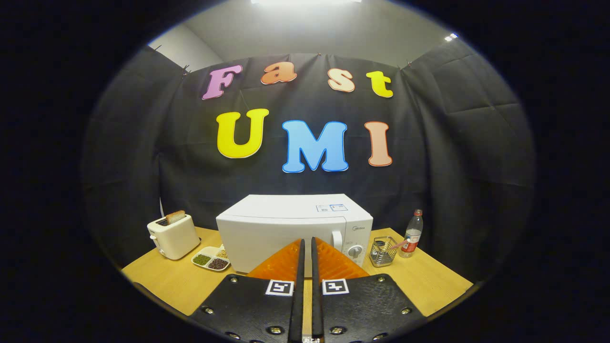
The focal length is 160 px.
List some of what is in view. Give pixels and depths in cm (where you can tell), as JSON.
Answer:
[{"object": "tabletop", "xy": [167, 281]}, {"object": "toaster", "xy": [173, 236]}, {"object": "white microwave", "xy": [290, 228], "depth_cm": 33.8}]

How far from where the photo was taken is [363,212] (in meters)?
0.377

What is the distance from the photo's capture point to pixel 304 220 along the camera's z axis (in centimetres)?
34.7

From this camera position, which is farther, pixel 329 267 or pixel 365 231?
pixel 365 231

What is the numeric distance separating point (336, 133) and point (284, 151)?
29.2 centimetres

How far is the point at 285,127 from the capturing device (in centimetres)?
76.9

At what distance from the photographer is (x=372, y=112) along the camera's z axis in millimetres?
802

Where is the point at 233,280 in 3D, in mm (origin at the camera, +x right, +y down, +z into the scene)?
(-44, 68, 62)

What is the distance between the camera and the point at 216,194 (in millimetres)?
745

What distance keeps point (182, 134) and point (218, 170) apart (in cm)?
40.1

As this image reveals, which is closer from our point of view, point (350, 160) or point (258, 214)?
point (258, 214)

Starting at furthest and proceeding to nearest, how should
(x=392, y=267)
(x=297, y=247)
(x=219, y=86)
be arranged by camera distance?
1. (x=219, y=86)
2. (x=392, y=267)
3. (x=297, y=247)

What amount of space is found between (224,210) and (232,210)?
0.443 meters

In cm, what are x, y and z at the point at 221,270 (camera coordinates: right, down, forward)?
(-29.3, 35.8, 36.9)

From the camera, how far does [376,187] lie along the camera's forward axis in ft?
2.645

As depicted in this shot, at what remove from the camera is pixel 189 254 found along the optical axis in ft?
1.359

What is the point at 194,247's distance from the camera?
468 mm

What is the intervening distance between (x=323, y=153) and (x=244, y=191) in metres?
0.473
